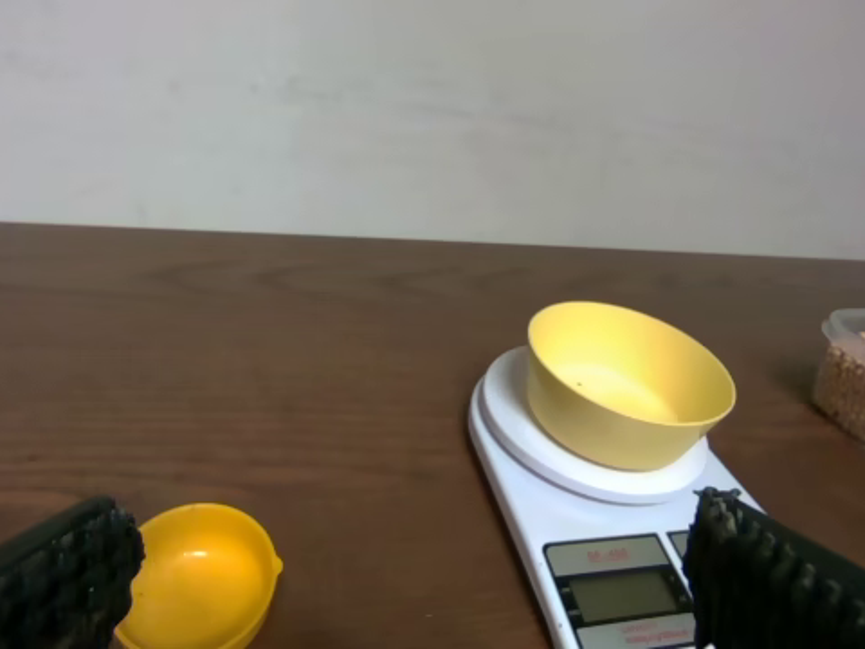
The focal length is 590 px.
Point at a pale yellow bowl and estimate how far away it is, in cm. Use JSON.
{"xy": [628, 386], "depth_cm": 37.7}
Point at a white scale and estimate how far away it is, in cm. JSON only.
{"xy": [600, 520], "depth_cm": 30.2}
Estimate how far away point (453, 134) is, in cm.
59.2
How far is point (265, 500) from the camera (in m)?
0.307
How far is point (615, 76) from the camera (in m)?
0.604
